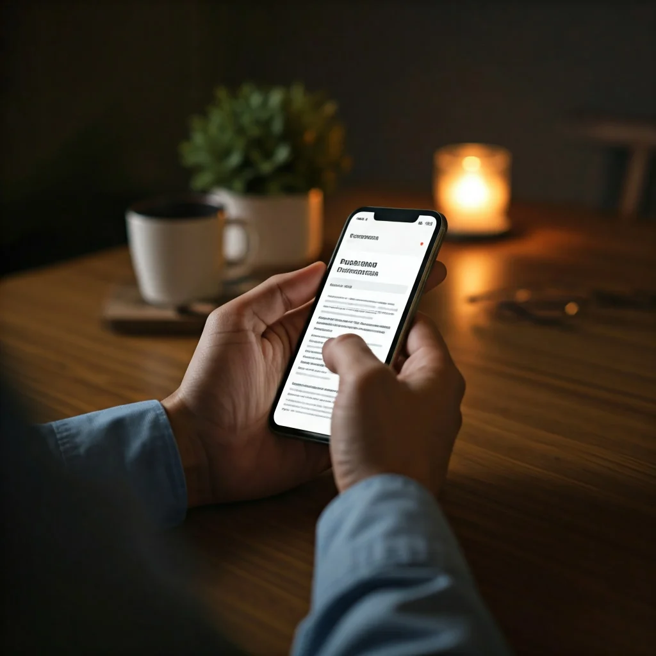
What's the biggest dimension of the smartphone at [357, 307]? Answer in a sentence.

The physical length of the smartphone at [357, 307] comes to roughly 17.0 centimetres.

What's the biggest dimension of the wooden coaster at [162, 318]? Answer in a sentence.

The physical length of the wooden coaster at [162, 318] comes to roughly 13.8 centimetres.

For this image, determine the depth of the wooden coaster at [162, 318]. Answer in a sentence.

The z-distance from the camera to the wooden coaster at [162, 318] is 96.9 centimetres.

What gripper opening do I need for the smartphone at [357, 307]? Answer in a sentence.

For the smartphone at [357, 307], the width is 6.4 centimetres.

What's the actual width across the white ceramic mug at [183, 248]? Answer in a sentence.

Side to side, the width of the white ceramic mug at [183, 248] is about 9.8 centimetres.

